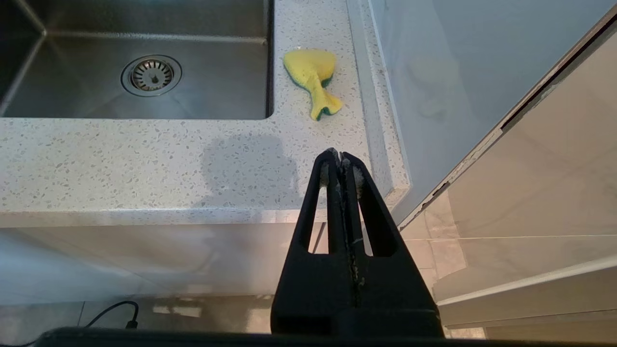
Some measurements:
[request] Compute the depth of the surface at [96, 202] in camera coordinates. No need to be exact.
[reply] 11 inches
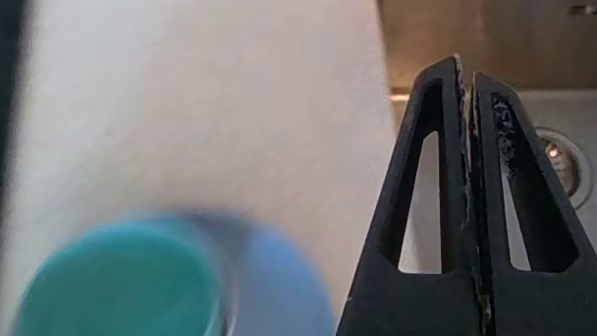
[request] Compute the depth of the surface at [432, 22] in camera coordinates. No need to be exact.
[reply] 26 inches
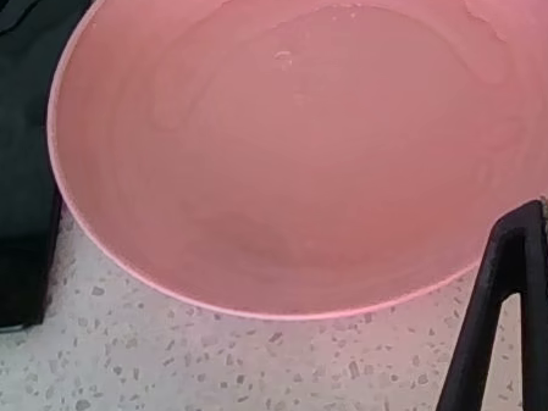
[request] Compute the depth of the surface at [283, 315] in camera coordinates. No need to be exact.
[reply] 10 inches
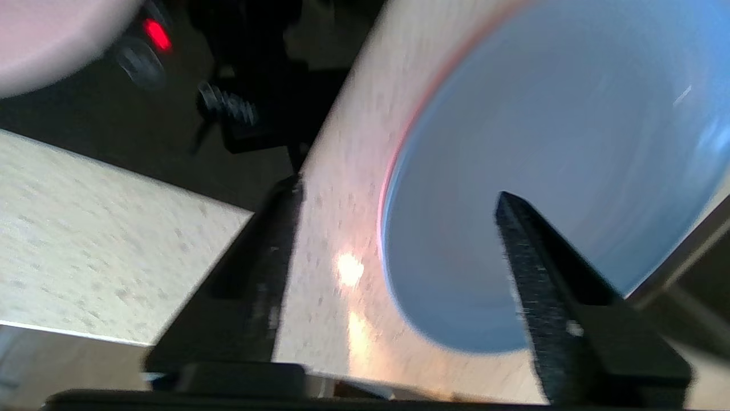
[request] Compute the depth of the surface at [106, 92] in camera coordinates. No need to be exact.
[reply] 5 inches
